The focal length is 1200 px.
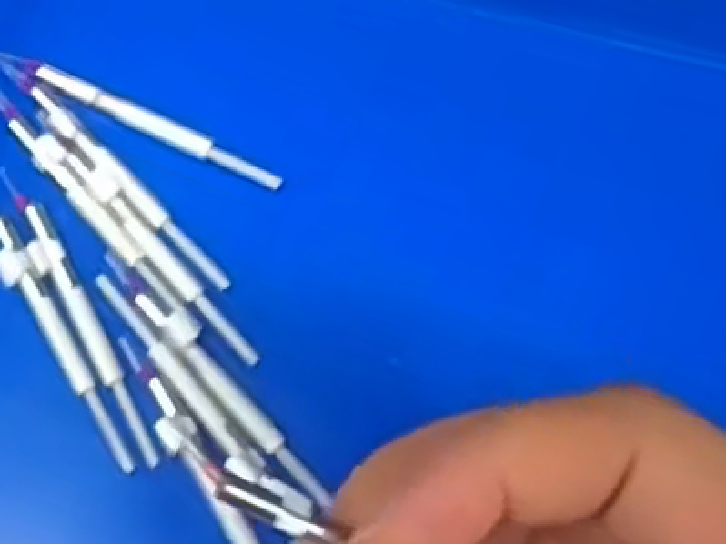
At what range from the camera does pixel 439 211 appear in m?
0.35

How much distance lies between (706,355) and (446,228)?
0.07 meters

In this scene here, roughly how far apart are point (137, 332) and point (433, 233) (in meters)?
0.10

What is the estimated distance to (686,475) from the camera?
7.78 inches

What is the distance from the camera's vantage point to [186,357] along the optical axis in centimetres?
28.0

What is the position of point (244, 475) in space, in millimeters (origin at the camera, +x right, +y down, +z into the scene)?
(-27, 46, 276)

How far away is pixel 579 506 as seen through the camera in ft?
0.66

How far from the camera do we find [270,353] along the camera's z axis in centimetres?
35.0

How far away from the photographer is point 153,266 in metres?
0.29

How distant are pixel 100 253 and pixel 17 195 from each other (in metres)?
0.03

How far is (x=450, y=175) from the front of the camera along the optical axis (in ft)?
1.13

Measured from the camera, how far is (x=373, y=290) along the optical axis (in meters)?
0.35

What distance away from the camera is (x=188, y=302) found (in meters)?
0.29

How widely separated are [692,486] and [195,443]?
0.384ft

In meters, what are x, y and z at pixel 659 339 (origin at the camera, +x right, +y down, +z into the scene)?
(0.071, 0.016, 0.328)

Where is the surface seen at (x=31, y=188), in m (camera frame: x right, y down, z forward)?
(-0.081, -0.020, 0.285)
